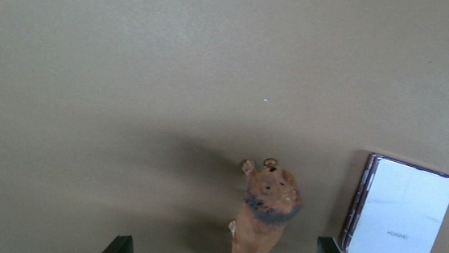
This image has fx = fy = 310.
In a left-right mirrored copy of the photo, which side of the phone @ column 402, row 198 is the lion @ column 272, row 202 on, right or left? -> Right
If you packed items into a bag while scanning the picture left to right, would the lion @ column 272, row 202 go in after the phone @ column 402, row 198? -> No
